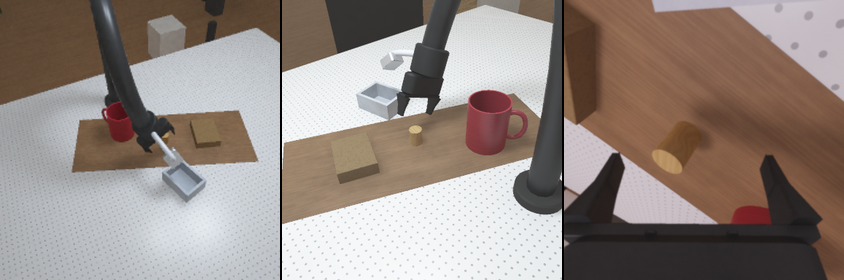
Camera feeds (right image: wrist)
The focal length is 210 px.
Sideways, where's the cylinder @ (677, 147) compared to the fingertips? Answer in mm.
12mm to the left
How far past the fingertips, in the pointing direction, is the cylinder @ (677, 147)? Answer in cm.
About 2.6cm
